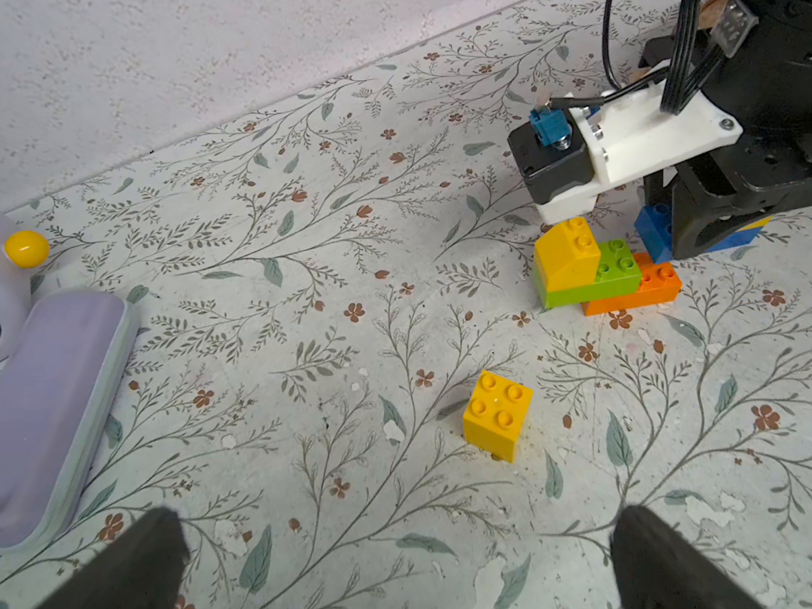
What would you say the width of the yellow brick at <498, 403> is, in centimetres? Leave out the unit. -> 3.2
